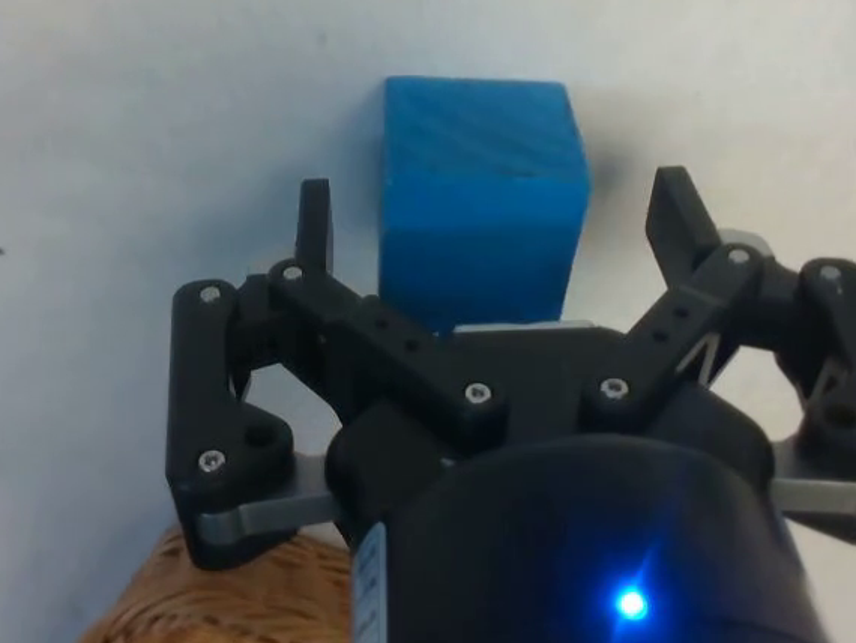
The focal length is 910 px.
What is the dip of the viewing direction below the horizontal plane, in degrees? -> 49
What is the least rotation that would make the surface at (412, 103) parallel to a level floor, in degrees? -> 89
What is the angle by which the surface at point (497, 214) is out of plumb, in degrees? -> 83
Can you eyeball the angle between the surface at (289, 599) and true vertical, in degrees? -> 31
